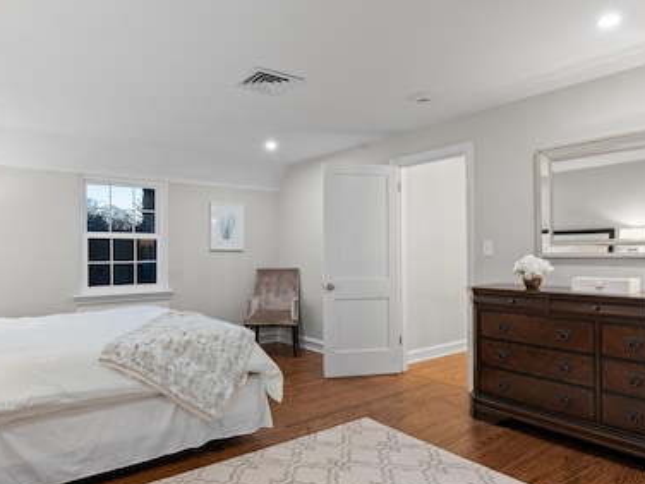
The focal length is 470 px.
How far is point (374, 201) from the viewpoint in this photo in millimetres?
4651

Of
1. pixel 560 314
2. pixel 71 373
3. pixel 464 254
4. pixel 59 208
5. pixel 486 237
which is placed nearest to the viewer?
pixel 71 373

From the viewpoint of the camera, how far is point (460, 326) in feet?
18.6

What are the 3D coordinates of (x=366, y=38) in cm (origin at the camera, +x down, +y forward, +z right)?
(-113, 262, 24)

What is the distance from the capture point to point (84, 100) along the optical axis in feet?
11.5

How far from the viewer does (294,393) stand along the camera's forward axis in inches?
156

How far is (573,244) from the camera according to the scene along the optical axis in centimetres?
334

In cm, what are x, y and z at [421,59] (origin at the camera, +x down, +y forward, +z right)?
(-113, 291, 60)

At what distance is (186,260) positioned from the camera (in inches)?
220

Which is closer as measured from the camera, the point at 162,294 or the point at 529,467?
the point at 529,467

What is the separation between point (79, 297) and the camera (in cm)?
482

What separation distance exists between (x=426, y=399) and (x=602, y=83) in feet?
8.71

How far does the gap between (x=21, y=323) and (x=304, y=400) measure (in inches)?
86.2

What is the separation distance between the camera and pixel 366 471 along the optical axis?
2585mm

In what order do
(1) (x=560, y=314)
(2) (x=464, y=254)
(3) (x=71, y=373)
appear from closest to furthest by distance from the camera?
1. (3) (x=71, y=373)
2. (1) (x=560, y=314)
3. (2) (x=464, y=254)

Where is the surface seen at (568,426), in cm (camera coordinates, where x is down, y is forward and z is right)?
(112, 289, 149)

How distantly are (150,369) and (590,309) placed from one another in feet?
8.40

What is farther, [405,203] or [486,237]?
[405,203]

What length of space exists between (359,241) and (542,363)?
205 centimetres

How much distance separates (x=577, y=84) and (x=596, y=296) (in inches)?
59.7

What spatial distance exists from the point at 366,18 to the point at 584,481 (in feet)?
8.76

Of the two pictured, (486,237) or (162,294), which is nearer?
(486,237)

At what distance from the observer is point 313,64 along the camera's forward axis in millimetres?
2959
